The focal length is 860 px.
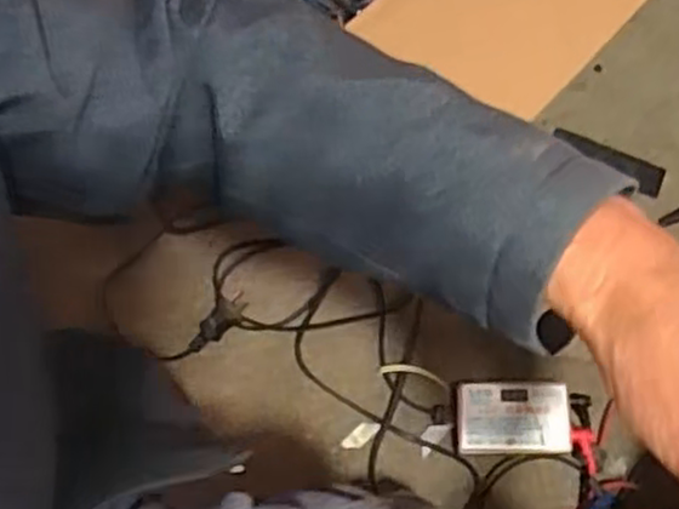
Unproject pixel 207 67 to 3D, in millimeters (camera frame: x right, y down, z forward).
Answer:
(-52, -75, 346)

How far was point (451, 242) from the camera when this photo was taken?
0.979 ft

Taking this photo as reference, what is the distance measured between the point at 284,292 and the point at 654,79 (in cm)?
42.2

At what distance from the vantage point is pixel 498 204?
0.951ft

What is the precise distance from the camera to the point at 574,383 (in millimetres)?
759

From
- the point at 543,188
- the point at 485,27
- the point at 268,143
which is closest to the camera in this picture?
the point at 543,188

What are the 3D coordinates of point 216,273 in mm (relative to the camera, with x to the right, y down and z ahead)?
(-109, 15, 809)

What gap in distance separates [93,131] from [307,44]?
0.288ft

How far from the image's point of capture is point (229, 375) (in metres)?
0.794

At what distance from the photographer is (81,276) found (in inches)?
32.22

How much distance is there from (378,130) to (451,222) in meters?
0.049

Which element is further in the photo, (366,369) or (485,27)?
(366,369)

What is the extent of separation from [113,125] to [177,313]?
0.481 meters

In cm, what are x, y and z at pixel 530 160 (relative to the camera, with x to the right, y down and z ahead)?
(6.8, -3.3, 29.7)

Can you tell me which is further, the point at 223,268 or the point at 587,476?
the point at 223,268

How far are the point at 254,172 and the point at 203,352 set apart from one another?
47.4 centimetres

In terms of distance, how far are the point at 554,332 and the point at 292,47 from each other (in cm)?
15.6

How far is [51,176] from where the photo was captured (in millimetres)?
341

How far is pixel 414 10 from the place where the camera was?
1.876 feet

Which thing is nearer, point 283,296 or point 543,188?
point 543,188

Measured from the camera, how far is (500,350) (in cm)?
74.8

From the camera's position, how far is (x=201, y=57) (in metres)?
0.347

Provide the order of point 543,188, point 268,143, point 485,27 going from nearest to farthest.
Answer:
point 543,188 < point 268,143 < point 485,27
